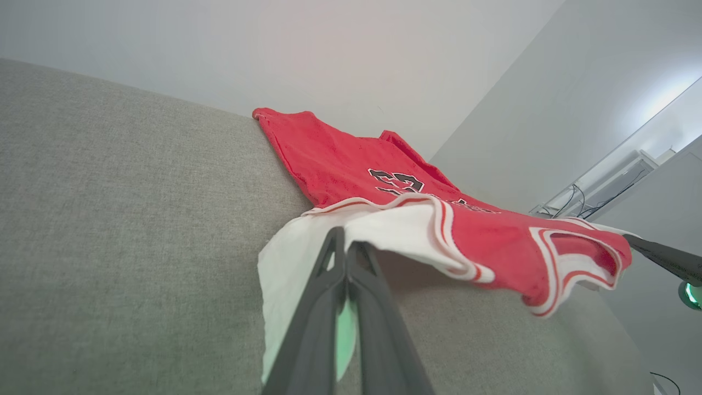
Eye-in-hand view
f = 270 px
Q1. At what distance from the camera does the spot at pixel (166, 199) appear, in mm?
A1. Depth: 206 millimeters.

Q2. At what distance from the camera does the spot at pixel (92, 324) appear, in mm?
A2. Depth: 137 millimeters.

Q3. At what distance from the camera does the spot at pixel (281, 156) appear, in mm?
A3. Depth: 299 millimeters.

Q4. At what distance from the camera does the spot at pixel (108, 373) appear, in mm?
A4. Depth: 128 millimeters.

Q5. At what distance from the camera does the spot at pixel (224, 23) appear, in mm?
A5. Depth: 399 millimeters.

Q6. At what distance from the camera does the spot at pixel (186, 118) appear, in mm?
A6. Depth: 289 millimeters.

